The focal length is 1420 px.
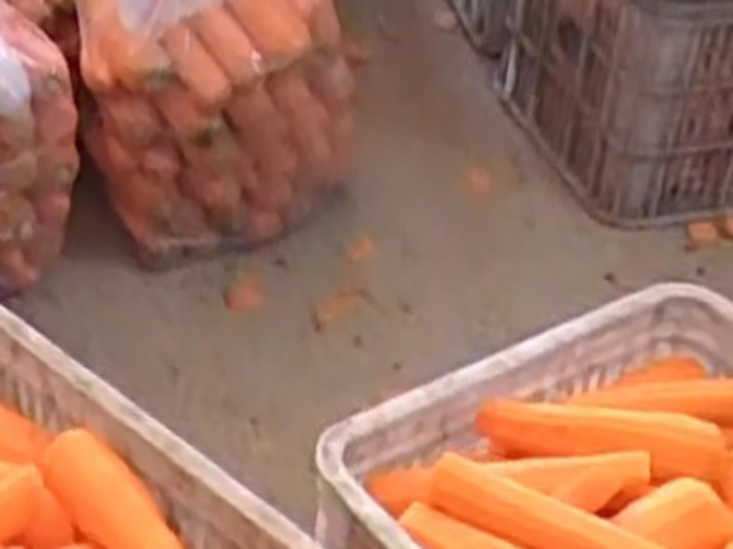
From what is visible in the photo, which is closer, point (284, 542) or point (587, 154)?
point (284, 542)

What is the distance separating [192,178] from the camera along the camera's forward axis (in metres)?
1.475

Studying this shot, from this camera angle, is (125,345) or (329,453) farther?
(125,345)

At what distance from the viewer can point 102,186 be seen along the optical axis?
1.485 metres

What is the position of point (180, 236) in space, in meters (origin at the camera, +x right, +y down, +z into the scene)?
(-0.200, -0.041, 1.519)

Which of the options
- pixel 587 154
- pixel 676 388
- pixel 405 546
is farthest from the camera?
pixel 587 154

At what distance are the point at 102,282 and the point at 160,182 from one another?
0.129m

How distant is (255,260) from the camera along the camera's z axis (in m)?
1.510

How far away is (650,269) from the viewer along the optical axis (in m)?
1.722

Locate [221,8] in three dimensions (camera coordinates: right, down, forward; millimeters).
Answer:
(-146, -269, 1433)

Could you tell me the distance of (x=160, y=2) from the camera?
1.412 meters

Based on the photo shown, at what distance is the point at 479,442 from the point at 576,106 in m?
0.960

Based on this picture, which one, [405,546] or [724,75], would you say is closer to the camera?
[405,546]

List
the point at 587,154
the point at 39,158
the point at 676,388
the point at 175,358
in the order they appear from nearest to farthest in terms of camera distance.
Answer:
the point at 676,388, the point at 39,158, the point at 175,358, the point at 587,154

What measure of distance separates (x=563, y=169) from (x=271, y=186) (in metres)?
0.436

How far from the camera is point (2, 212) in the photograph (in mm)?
1383

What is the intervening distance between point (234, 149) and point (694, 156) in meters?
0.528

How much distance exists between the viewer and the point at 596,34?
1.743 m

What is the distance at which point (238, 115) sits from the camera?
1.436 metres

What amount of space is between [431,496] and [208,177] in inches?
27.86

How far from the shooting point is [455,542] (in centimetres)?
82.4

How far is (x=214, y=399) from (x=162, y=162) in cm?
25.7

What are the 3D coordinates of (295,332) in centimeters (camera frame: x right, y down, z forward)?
(-7.5, 6.2, 150.0)
